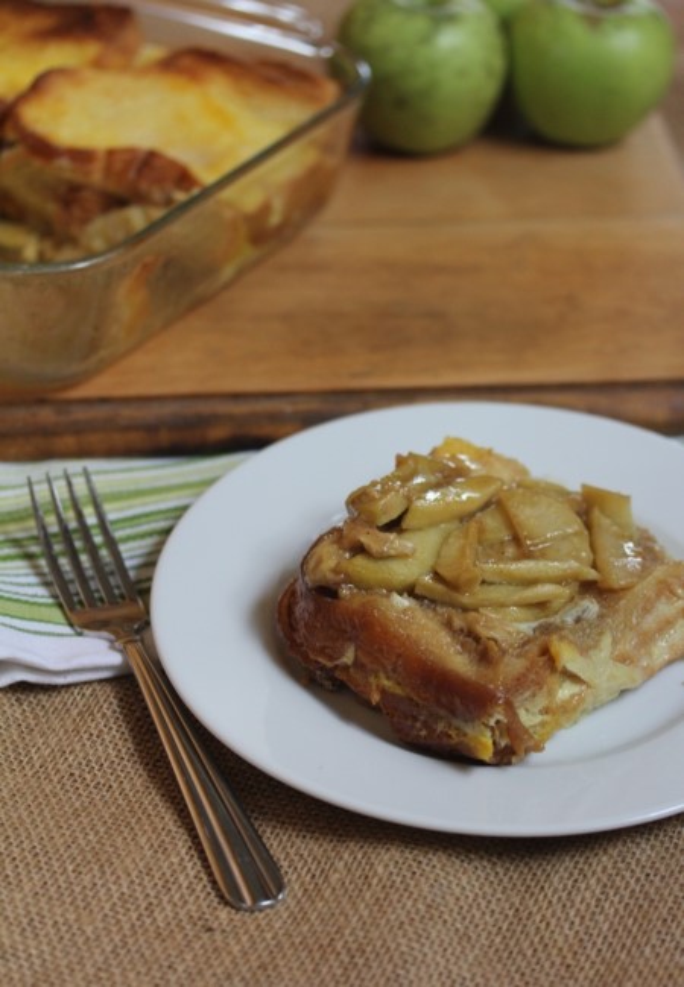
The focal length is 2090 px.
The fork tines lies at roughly 71.2cm from the camera.
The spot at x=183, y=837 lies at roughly 61.4cm from the camera.
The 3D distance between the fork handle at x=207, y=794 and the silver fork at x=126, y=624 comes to 8.5cm.
